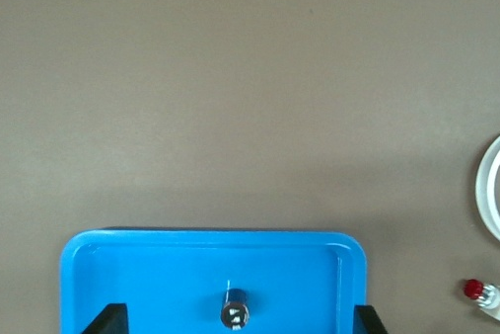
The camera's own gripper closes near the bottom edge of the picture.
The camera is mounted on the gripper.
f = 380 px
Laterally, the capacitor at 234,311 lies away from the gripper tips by 2 cm to the left.
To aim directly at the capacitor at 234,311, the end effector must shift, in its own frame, down.
